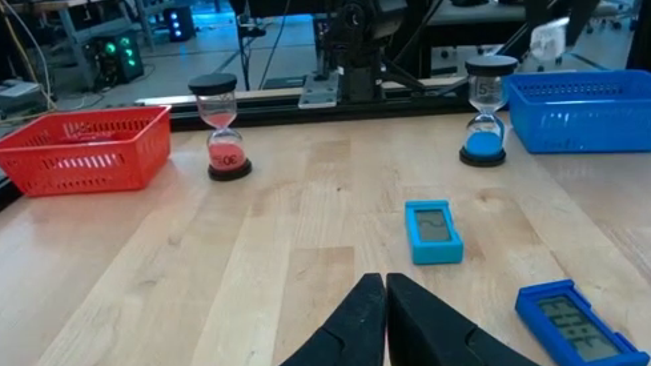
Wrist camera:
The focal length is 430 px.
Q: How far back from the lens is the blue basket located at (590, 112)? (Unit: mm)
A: I'd estimate 409 mm.
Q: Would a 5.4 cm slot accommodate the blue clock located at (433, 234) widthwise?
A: yes
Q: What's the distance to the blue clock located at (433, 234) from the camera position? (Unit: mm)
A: Maybe 315 mm.
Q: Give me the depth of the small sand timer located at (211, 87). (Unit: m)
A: Roughly 0.403 m.
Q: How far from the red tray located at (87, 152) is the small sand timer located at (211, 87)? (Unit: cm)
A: ~13.7 cm
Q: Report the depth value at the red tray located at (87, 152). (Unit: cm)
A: Roughly 41.3 cm from the viewpoint.
